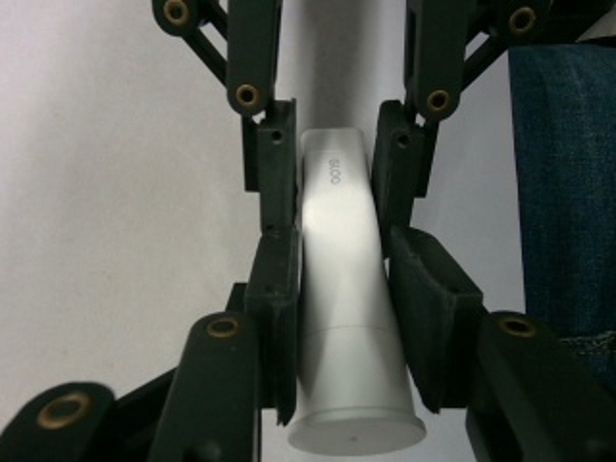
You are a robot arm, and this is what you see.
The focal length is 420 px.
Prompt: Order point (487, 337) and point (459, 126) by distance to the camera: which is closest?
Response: point (487, 337)

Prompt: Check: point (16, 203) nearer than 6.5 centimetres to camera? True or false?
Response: False.

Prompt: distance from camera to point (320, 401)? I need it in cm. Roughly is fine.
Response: 7

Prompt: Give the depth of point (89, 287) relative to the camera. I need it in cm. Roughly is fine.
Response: 14

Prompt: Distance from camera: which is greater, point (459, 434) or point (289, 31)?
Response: point (289, 31)

